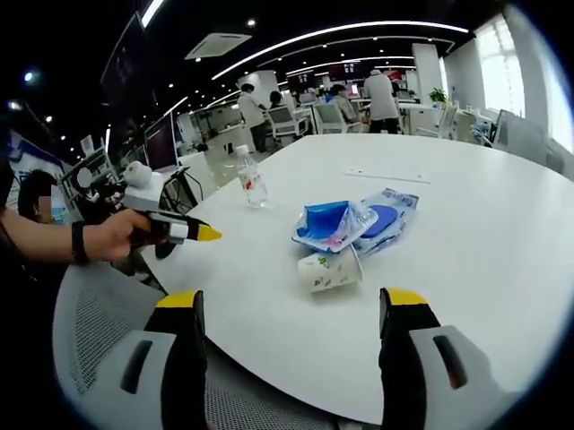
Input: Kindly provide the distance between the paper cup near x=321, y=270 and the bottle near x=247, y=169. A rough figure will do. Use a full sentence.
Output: From the paper cup near x=321, y=270 to the bottle near x=247, y=169 it is 33 centimetres.
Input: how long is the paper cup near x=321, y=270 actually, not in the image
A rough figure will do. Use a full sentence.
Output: The true length of the paper cup near x=321, y=270, not its pixel size, is 8 centimetres.
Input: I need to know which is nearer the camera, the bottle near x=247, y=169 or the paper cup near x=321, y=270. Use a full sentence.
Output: Between the bottle near x=247, y=169 and the paper cup near x=321, y=270, the one closer to the camera is the paper cup.
